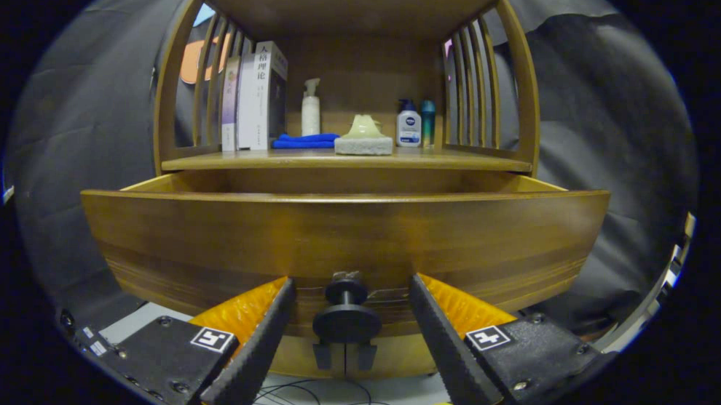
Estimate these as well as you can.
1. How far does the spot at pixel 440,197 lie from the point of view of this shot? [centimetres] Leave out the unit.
13.8
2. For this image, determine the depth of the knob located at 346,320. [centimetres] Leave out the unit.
11.1
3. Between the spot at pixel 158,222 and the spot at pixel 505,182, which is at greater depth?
spot at pixel 505,182
